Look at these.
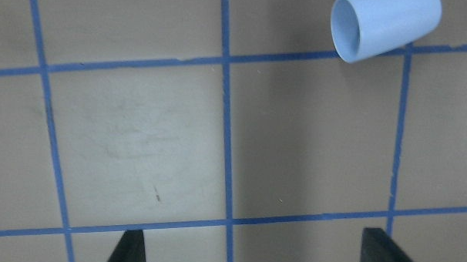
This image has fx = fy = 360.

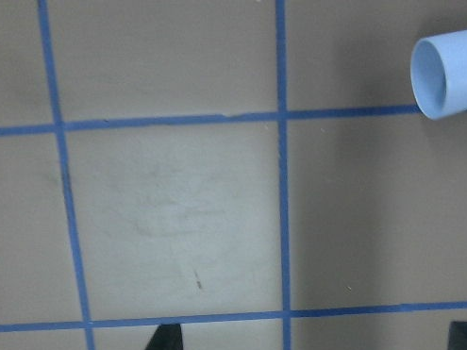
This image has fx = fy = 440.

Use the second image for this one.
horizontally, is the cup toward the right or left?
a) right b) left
a)
